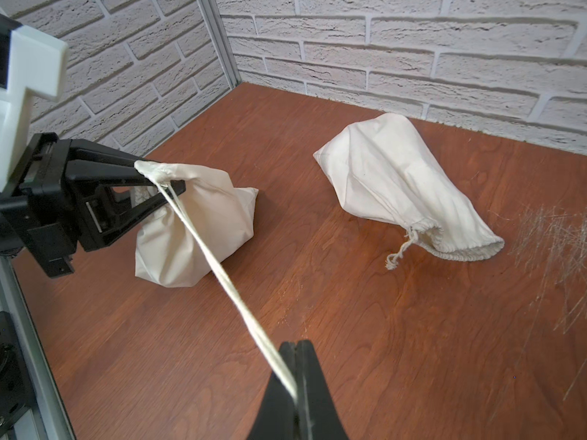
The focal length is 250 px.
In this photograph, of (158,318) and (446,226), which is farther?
(158,318)

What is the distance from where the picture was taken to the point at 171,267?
273 millimetres

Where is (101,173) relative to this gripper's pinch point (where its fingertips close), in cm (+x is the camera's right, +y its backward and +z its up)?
(-14.5, -8.9, 8.1)

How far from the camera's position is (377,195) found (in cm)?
30.8

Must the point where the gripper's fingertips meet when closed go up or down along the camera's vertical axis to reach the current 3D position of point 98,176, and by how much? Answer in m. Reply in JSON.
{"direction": "up", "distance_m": 0.079}

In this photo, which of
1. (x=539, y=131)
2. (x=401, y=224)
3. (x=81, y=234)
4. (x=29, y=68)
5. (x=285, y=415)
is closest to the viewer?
(x=285, y=415)

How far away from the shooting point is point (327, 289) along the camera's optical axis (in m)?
0.344

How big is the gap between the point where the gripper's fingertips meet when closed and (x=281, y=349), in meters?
0.010

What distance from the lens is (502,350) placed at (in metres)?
0.262

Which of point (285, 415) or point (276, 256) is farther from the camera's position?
point (276, 256)

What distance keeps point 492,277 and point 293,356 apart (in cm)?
33.5

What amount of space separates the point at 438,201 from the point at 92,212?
36.6 cm

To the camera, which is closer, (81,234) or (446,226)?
(81,234)

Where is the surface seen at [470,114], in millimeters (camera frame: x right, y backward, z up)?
(341, -463, 188)

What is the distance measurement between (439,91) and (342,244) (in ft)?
1.154

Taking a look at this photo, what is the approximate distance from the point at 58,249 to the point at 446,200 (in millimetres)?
392

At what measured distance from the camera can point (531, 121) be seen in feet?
1.353

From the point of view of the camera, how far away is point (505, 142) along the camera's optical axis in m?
0.425

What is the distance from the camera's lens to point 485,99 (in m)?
0.433

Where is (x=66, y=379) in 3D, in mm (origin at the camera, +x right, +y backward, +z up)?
(-316, -352, -208)

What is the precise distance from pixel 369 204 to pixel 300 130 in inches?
12.15

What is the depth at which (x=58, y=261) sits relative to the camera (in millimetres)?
183

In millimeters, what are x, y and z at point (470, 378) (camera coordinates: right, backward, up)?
(185, -256, -154)

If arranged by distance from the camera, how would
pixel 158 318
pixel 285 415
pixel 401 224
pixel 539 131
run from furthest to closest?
pixel 539 131, pixel 158 318, pixel 401 224, pixel 285 415

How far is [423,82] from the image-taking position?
47.9cm

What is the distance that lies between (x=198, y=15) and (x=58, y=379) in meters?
0.815

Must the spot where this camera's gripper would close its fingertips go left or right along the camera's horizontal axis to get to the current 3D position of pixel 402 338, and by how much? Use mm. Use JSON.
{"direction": "right", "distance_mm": 127}
